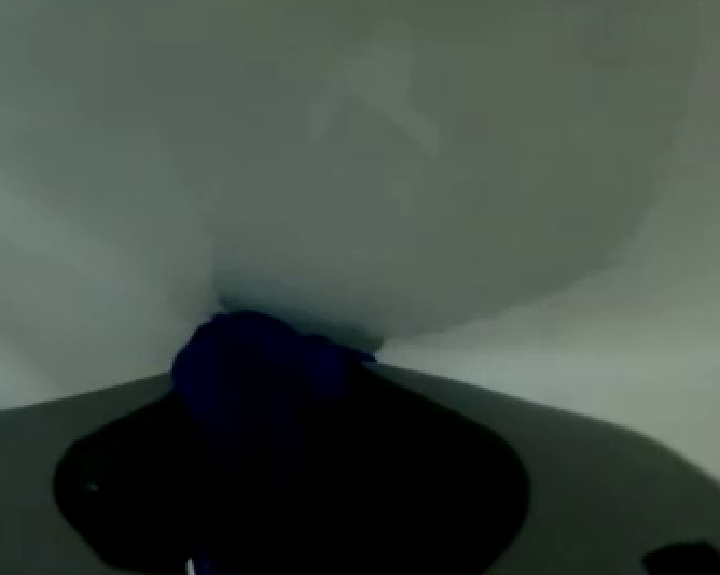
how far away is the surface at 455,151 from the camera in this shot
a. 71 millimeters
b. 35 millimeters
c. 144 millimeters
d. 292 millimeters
a
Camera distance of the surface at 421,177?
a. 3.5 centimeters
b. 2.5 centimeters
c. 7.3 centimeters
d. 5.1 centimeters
c
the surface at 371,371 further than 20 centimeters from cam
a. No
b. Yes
a
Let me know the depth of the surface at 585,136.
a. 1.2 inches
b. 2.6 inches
b
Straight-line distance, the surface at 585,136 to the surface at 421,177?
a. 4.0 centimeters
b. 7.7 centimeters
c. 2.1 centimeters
a
